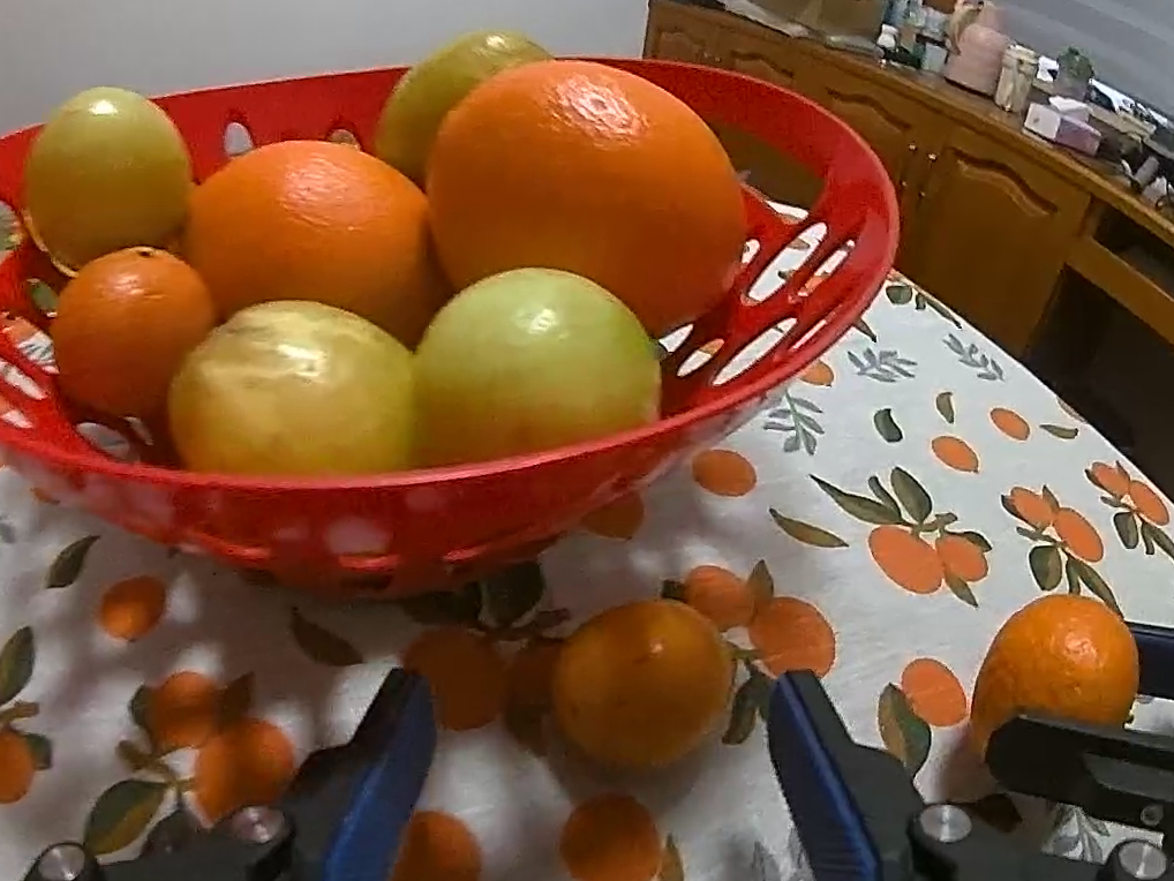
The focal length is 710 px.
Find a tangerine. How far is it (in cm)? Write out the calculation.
Location: (644, 682)
Endpoints: (568, 746), (714, 625)
Apparent span = √((714 - 568)² + (746 - 625)²) = 190 px
Real span ≈ 3.8 cm
Depth = focal length × real span / apparent span = 710 × 3.8 / 190 = 14.2 cm
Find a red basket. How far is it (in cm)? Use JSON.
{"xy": [384, 520], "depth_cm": 8.5}
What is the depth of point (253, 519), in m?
0.08
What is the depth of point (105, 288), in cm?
13.1
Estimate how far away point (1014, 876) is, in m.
0.06
